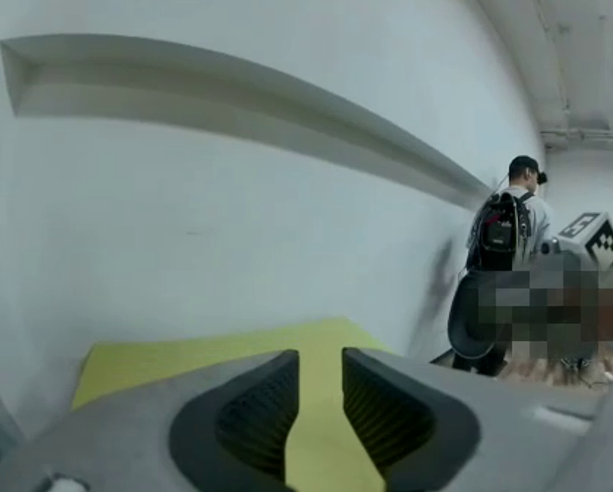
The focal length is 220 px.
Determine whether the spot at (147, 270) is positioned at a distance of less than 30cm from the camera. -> nope
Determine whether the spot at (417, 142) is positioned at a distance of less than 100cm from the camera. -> yep
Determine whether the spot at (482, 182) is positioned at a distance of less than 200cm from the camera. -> yep
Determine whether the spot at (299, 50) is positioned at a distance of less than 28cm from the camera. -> nope
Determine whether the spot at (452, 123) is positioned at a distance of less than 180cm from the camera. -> yep
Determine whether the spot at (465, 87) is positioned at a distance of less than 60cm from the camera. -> nope
